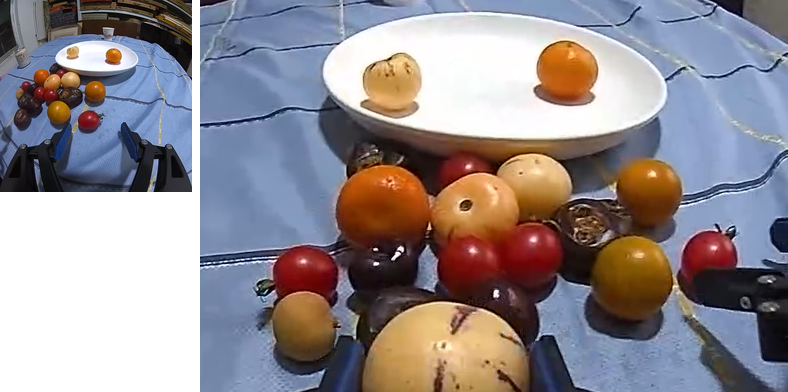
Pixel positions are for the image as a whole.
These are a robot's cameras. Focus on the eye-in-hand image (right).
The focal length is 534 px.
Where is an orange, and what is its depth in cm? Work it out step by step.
Location: (566, 71)
Edges: (535, 71), (597, 73)
Apparent size = sqrt((597 - 535)^2 + (73 - 71)^2) = 62 px
True size: about 4.7 cm
Depth = focal length * true size / apparent size = 534 * 4.7 / 62 = 40.5 cm
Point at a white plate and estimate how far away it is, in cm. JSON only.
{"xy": [495, 136], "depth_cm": 28.5}
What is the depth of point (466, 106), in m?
0.388
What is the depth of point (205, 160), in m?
0.351
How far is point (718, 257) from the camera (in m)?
0.233
